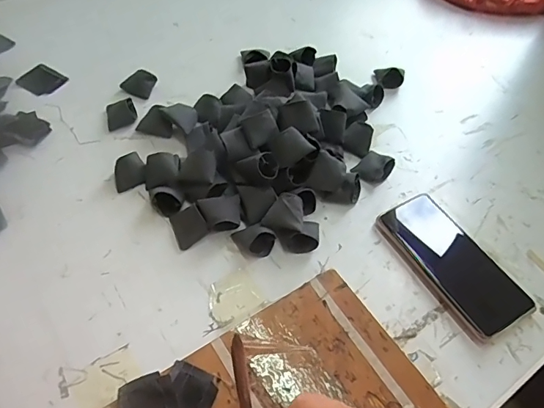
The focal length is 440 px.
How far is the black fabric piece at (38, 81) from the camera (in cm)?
59.1
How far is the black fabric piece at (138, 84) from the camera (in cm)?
58.4
